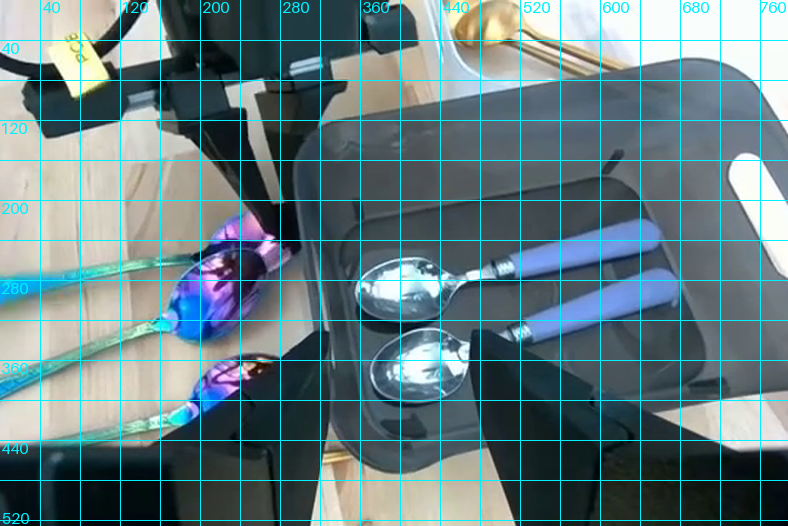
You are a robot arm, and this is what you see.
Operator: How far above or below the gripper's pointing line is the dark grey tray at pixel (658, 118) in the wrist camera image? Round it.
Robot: up 4 centimetres
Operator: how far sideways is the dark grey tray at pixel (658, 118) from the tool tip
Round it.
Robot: right 13 centimetres
